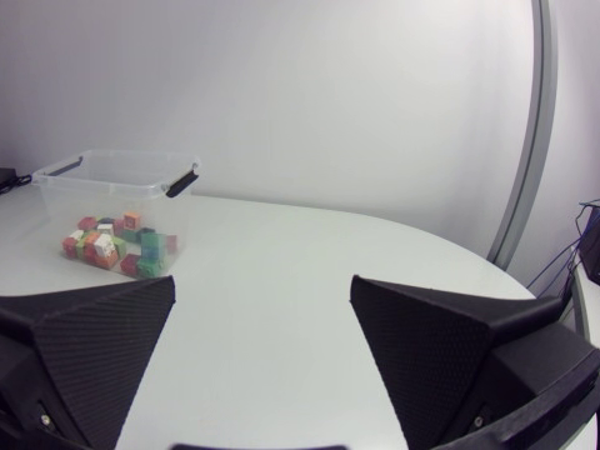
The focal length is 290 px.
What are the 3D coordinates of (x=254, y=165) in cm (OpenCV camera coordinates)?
(-12.1, -16.0, 74.7)

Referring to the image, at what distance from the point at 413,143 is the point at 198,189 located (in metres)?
0.62

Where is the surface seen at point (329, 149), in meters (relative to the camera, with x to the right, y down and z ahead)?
(0.080, -0.197, 0.728)

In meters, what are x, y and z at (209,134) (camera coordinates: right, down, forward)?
(-0.239, -0.243, 0.706)

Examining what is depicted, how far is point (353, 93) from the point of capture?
661 mm

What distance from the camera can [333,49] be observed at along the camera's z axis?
23.97 inches

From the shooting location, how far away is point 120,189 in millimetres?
317

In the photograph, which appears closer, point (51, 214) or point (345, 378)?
point (345, 378)

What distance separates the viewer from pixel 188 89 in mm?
648

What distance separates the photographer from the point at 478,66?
60.6 centimetres

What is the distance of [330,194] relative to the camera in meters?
0.78

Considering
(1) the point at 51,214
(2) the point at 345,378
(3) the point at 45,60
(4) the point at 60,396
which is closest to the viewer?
(4) the point at 60,396

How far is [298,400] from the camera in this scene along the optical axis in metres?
0.28

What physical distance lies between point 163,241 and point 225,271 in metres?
0.13

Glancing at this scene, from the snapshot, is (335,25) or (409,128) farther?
(409,128)

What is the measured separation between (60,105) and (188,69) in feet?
1.65

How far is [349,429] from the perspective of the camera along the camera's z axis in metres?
0.25

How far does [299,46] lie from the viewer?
0.61 m

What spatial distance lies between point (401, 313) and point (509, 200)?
0.72 m

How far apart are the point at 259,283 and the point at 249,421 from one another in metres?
0.25

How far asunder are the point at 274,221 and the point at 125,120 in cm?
53.4

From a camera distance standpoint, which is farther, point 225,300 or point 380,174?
point 380,174

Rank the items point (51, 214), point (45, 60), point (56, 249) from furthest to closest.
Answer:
point (45, 60) → point (56, 249) → point (51, 214)
